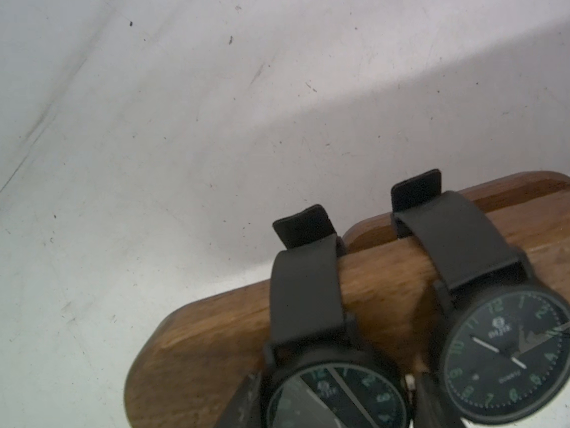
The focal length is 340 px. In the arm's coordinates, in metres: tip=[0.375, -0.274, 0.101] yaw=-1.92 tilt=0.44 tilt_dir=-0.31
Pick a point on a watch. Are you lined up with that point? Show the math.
Watch: pixel (317, 342)
Going straight down, the gripper lands at: (333, 387)
Error right in the image ≈ -0.004 m
Error up in the image ≈ 0.017 m
Image right, in the arm's axes = (cos(yaw), sin(yaw)) = (cos(-1.92), sin(-1.92)) = (-0.342, -0.940)
Image up, in the arm's axes = (-sin(yaw), cos(yaw)) = (0.940, -0.342)
Move = error right · image right + error up · image up = -0.004 · (-0.342, -0.940) + 0.017 · (0.940, -0.342) = (0.017, -0.002) m
New position = tip + move = (0.375, -0.274) + (0.017, -0.002) = (0.392, -0.276) m
Length of the move = √(0.017² + (-0.002)²) = 0.017 m
Lined up (within 0.02 m)? 0.017 < 0.02, so yes
